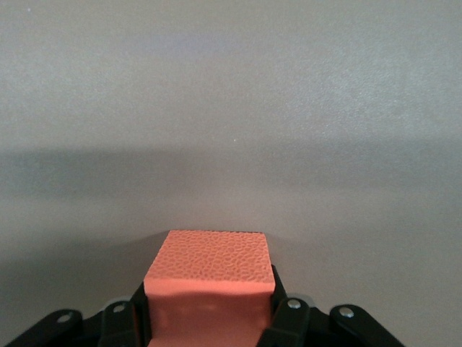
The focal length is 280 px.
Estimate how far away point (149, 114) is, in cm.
16.4
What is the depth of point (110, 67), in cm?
15.9
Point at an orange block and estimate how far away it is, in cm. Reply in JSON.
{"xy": [209, 280], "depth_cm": 12.5}
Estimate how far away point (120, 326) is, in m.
0.098
